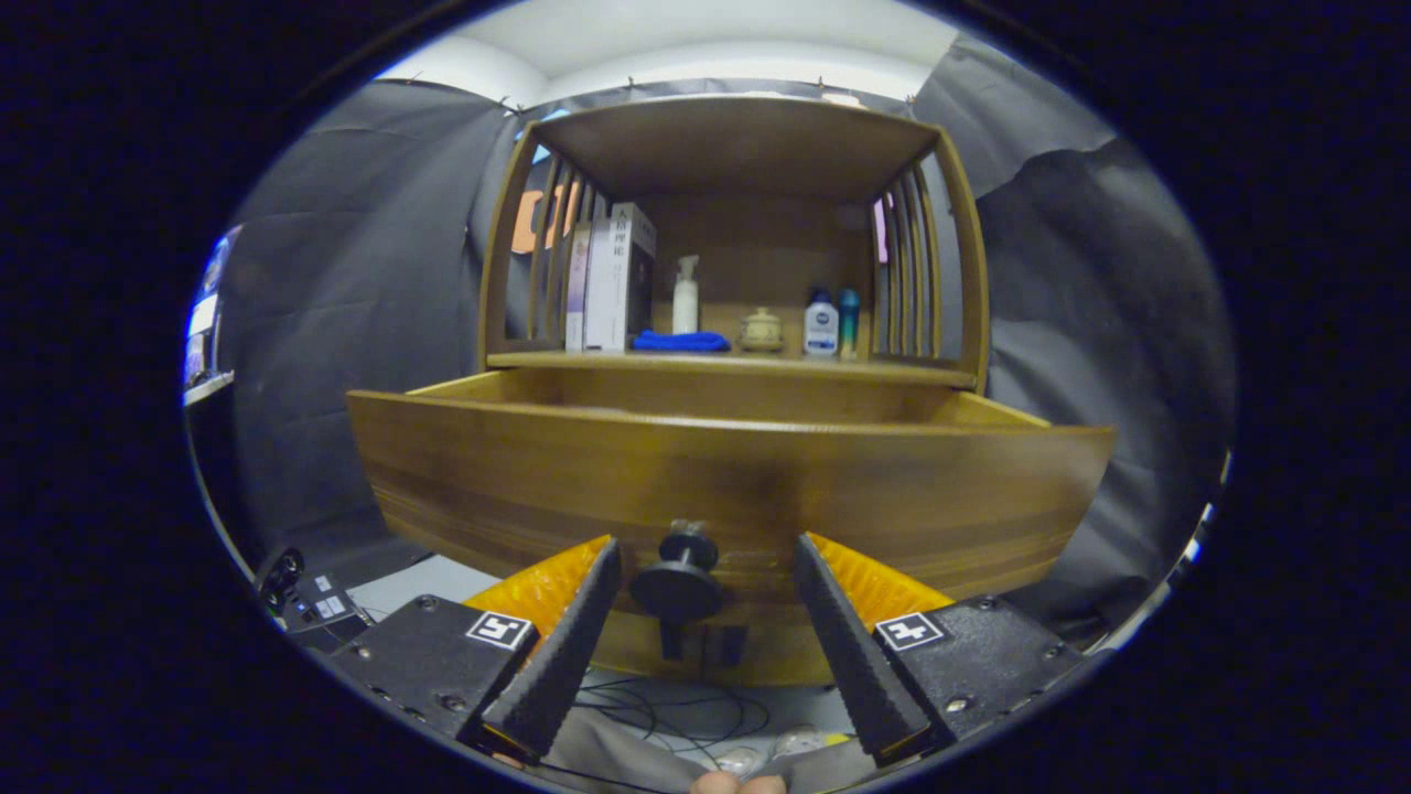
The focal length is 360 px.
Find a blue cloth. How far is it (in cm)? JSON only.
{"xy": [702, 343], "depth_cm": 51.0}
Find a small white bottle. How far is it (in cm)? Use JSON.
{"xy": [684, 299], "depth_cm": 59.0}
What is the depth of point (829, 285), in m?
0.609
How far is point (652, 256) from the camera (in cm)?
59.7
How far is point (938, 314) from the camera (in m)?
0.376
